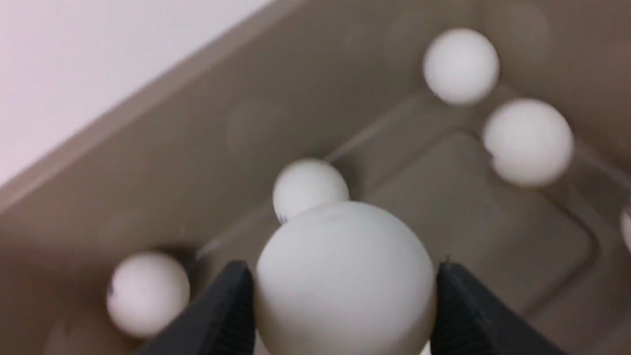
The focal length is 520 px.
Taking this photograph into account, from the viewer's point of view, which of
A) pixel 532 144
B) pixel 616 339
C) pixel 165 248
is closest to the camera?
pixel 616 339

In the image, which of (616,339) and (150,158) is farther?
(150,158)

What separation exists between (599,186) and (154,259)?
0.25 m

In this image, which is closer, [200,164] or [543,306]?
[543,306]

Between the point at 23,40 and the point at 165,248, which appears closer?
the point at 23,40

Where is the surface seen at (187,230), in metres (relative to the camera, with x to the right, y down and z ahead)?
(-0.077, 0.032, 0.319)

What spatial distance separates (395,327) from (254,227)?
23.2cm

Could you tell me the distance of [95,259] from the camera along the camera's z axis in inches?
11.66

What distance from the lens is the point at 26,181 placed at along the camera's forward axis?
0.26 metres

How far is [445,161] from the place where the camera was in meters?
0.31

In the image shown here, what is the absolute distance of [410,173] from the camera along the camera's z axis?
0.31 meters

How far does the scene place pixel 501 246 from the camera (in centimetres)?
26.9

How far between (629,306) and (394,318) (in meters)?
0.19

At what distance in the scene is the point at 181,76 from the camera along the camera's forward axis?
10.67 inches

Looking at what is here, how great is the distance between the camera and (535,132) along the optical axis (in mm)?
267

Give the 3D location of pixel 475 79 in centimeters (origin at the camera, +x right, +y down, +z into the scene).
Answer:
(9.6, -5.9, 31.1)

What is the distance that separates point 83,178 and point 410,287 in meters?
0.22

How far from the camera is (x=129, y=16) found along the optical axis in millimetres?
256

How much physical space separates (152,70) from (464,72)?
179 millimetres

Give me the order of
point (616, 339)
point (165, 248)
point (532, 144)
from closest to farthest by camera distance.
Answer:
point (616, 339) → point (532, 144) → point (165, 248)

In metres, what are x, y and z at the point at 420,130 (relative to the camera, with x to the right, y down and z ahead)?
(0.066, -0.030, 0.325)

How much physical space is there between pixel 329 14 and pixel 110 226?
168 millimetres

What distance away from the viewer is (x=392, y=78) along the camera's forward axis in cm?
33.0
